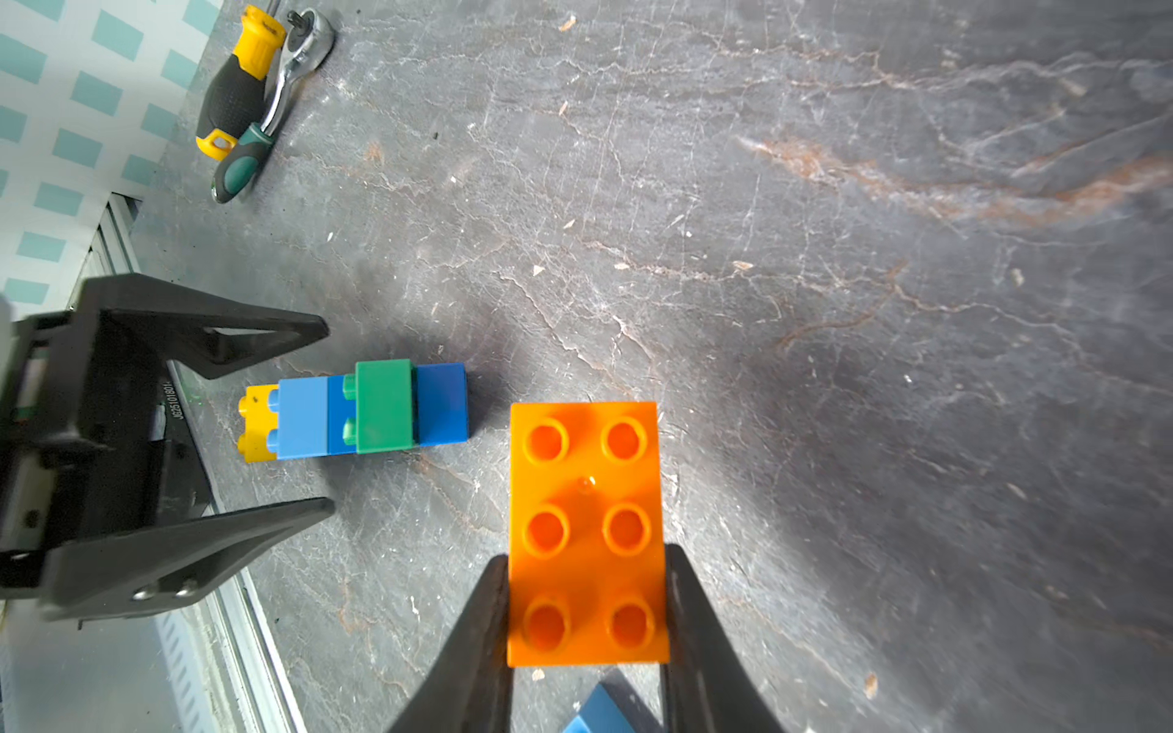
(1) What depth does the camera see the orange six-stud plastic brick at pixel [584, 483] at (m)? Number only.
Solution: 0.087
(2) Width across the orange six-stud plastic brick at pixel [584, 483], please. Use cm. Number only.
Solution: 3.2
